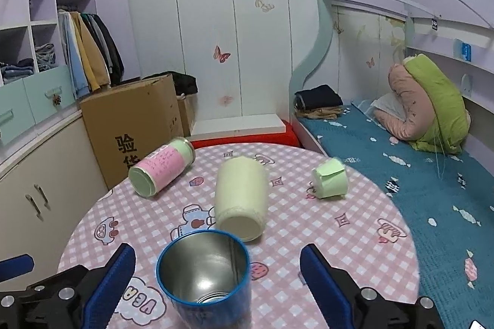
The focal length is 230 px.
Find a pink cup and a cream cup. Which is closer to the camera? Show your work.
Pink cup: at (161, 172), depth: about 41.0 cm
Cream cup: at (241, 199), depth: about 28.3 cm
Depths: 28.3 < 41.0
Closer to the camera: cream cup
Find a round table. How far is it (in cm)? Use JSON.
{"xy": [350, 253], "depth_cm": 26.0}
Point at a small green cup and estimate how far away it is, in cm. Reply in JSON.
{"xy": [330, 178], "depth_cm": 32.9}
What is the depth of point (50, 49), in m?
0.879
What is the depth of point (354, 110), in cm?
154.3
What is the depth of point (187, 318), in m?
0.148
